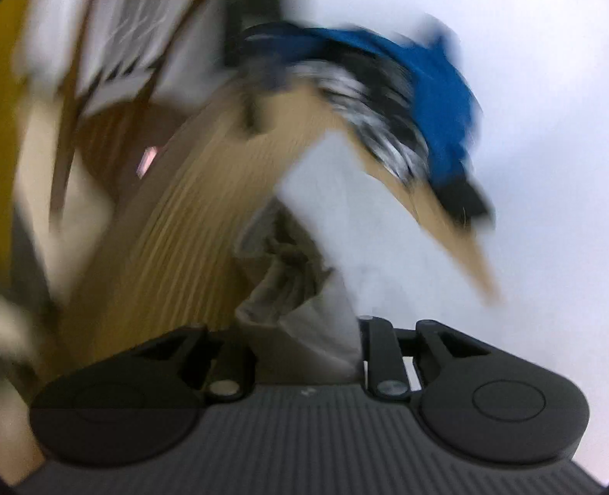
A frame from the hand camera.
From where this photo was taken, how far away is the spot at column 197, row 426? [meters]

0.046 meters

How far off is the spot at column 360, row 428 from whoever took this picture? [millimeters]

47 millimeters

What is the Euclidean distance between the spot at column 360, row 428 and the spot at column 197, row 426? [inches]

1.3 inches

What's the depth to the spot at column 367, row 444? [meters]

0.042 meters

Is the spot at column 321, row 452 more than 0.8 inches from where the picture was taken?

Yes

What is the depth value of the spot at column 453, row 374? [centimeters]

5.9 centimeters

